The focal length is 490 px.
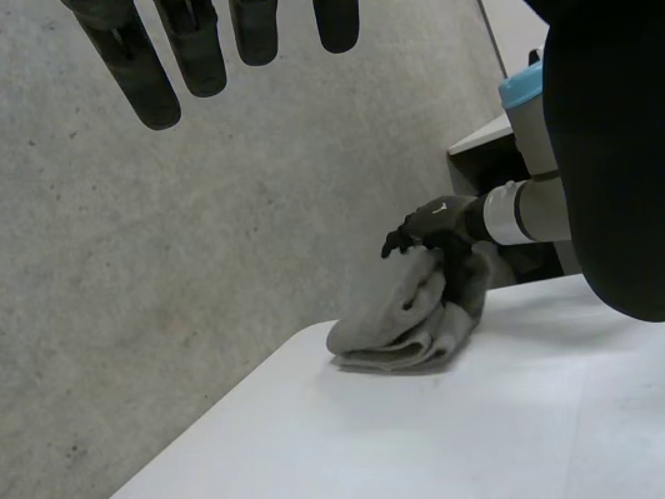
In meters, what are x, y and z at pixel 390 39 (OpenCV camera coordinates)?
(0.186, -0.670, 1.540)

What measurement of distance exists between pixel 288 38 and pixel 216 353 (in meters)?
0.74

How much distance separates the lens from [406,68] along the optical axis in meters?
1.59

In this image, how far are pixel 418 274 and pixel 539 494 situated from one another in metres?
0.28

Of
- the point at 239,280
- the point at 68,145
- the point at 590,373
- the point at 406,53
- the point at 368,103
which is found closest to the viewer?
the point at 590,373

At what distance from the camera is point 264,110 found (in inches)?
39.66

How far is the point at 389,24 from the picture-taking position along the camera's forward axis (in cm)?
155.7

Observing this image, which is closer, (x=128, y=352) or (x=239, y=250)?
(x=128, y=352)

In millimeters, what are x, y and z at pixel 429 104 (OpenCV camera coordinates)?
(335, -502, 1672)

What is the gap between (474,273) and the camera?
1.926 ft

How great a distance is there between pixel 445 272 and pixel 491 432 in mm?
215

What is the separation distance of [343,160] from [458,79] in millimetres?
1020

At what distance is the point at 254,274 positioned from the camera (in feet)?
2.94

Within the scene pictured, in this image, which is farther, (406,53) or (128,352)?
(406,53)

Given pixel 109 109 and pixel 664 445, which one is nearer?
pixel 664 445

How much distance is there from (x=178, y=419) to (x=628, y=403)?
1.914ft

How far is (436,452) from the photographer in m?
0.43

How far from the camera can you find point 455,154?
1.76 metres

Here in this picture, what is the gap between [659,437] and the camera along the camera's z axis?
1.122 ft

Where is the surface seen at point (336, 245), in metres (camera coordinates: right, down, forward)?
(0.011, -0.009, 1.102)

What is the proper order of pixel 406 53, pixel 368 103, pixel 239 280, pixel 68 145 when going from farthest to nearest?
1. pixel 406 53
2. pixel 368 103
3. pixel 239 280
4. pixel 68 145

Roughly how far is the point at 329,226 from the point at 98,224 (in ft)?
1.69

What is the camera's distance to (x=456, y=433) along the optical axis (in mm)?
443
